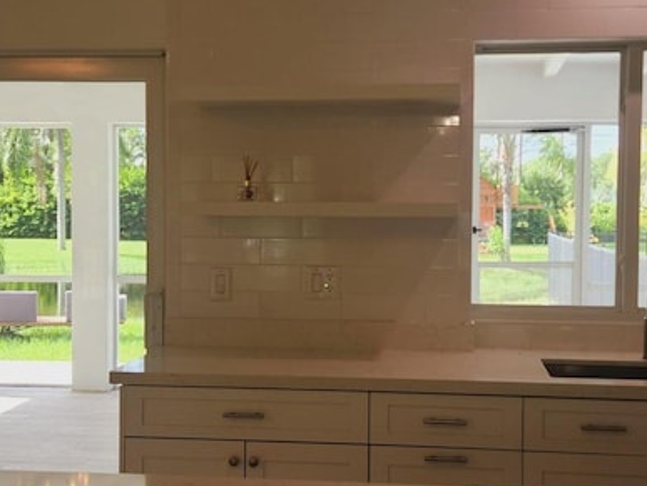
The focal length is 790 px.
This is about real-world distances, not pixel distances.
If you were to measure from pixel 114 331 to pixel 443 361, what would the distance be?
1320 millimetres

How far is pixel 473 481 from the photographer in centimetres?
230

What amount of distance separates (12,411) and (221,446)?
125cm

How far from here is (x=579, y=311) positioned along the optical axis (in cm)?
299

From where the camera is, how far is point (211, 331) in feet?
9.66

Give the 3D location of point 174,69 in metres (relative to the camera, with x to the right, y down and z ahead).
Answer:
(-0.55, -0.64, 2.94)

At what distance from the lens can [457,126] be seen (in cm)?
287

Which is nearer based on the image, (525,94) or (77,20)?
(77,20)

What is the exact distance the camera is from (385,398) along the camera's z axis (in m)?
2.33

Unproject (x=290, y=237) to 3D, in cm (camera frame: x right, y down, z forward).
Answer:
(-12, -2, 293)

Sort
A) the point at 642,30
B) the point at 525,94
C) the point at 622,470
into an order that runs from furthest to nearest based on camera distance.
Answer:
1. the point at 525,94
2. the point at 642,30
3. the point at 622,470

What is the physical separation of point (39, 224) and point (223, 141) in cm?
82

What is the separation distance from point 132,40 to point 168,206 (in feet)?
2.05

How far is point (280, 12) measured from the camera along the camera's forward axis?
9.56 ft

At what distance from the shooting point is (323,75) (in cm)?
291

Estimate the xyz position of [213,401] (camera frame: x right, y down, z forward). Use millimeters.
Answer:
(-332, 477, 2361)

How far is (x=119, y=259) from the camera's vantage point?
3.10 metres

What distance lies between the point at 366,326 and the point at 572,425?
87 cm

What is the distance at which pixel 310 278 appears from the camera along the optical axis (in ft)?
9.62

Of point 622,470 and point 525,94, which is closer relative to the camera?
point 622,470

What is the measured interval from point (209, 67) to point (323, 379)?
1281mm

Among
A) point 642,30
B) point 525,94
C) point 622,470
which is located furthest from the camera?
point 525,94
